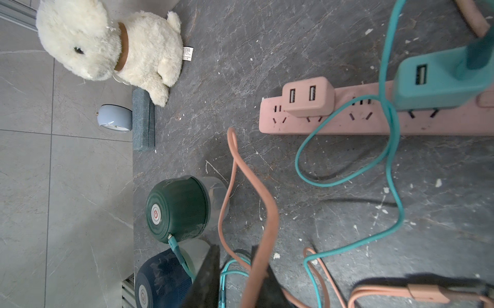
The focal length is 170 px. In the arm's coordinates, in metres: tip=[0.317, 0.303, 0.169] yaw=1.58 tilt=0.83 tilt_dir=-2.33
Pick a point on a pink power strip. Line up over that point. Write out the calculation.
Pink power strip: at (436, 125)
Going straight down, the gripper lands at: (316, 206)
Gap right in the picture ≈ 0.101 m
Gap up in the picture ≈ 0.077 m
Picture right, in the arm's axes = (cos(yaw), sin(yaw)) = (cos(1.58), sin(1.58)) = (-0.009, 1.000)
Picture up, in the arm's axes = (-sin(yaw), cos(yaw)) = (-1.000, -0.009)
Move = gap right * picture right + gap up * picture up = 0.101 * (-0.009, 1.000) + 0.077 * (-1.000, -0.009) = (-0.078, 0.100) m
Target = tip + move = (0.317, 0.303) + (-0.078, 0.100) = (0.239, 0.403) m
Length of the move = sqrt((-0.078)^2 + 0.100^2) = 0.127 m
Lined up before moving (within 0.02 m)? 0.127 >= 0.02, so no
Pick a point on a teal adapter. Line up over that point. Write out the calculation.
Teal adapter: at (438, 79)
Going straight down, the gripper lands at: (316, 206)
Gap right in the picture ≈ 0.094 m
Gap up in the picture ≈ 0.097 m
Picture right, in the arm's axes = (cos(yaw), sin(yaw)) = (cos(1.58), sin(1.58)) = (-0.009, 1.000)
Picture up, in the arm's axes = (-sin(yaw), cos(yaw)) = (-1.000, -0.009)
Move = gap right * picture right + gap up * picture up = 0.094 * (-0.009, 1.000) + 0.097 * (-1.000, -0.009) = (-0.098, 0.093) m
Target = tip + move = (0.317, 0.303) + (-0.098, 0.093) = (0.219, 0.396) m
Length of the move = sqrt((-0.098)^2 + 0.093^2) = 0.135 m
Lined up before moving (within 0.02 m)? 0.135 >= 0.02, so no
